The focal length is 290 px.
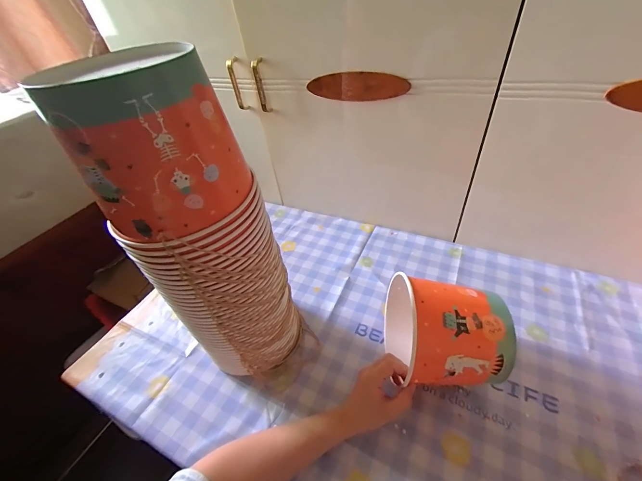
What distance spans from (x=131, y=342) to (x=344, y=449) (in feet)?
1.398

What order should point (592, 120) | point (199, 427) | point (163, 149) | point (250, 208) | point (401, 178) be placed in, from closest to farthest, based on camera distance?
point (163, 149), point (250, 208), point (199, 427), point (592, 120), point (401, 178)

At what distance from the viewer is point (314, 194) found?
2.764 ft

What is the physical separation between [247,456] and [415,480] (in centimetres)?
21.6

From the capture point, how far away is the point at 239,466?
344mm

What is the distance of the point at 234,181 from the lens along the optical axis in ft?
0.948

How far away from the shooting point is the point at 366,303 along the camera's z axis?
56.3 centimetres

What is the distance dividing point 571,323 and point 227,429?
0.590m

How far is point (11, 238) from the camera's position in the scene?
2.190ft

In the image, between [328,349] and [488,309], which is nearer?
[488,309]

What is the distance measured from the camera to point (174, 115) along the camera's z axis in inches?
8.90

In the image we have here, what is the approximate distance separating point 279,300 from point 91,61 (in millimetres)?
333

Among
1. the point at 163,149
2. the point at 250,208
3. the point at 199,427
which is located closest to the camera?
the point at 163,149

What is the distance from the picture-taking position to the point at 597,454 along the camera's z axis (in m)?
0.366

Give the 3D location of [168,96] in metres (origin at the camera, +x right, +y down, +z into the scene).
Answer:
(-0.125, -0.118, 0.233)

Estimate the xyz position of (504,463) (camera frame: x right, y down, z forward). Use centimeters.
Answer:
(23.7, 28.8, 36.9)

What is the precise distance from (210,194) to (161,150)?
0.174 ft

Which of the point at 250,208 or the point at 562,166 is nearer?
the point at 250,208

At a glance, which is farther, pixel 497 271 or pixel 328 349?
pixel 497 271

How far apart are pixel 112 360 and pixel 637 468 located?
0.784 m

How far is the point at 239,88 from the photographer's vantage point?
0.639 m

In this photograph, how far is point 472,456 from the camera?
14.83 inches

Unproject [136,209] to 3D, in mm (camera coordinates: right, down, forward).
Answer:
(-160, -27, 248)
